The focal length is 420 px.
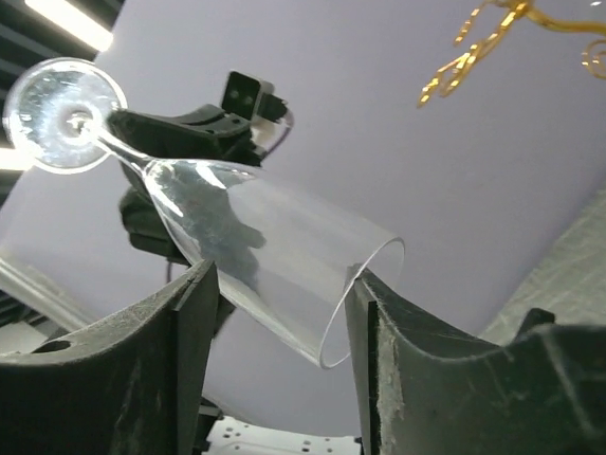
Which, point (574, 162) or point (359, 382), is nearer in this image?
point (359, 382)

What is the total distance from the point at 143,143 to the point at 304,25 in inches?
20.60

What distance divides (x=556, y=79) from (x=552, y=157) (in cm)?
12.5

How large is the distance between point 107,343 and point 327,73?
0.700 meters

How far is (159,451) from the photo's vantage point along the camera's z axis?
0.269ft

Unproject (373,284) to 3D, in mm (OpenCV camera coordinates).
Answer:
(20, 16, 121)

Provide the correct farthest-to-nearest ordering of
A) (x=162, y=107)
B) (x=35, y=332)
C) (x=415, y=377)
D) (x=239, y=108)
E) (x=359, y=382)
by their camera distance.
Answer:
(x=35, y=332) > (x=162, y=107) > (x=239, y=108) > (x=359, y=382) > (x=415, y=377)

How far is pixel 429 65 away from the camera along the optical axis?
688mm

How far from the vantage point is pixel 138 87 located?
2.477ft

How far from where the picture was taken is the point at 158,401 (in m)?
0.079

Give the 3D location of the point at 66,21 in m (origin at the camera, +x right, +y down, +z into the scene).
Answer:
(-1.339, -1.162, 2.283)

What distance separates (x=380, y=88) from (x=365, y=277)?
63.8 cm

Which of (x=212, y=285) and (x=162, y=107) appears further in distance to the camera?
(x=162, y=107)

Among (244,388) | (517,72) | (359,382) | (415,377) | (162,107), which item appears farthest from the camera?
(244,388)

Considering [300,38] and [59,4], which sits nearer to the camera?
[300,38]

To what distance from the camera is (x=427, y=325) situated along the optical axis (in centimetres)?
8.9

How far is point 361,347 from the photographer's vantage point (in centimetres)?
12.0

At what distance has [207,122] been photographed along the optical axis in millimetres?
340

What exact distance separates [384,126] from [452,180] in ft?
0.489

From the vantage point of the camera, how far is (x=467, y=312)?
75.1 centimetres

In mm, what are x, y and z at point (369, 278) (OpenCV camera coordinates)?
(20, 15, 126)

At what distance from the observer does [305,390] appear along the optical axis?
31.96 inches

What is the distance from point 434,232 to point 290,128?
12.29 inches
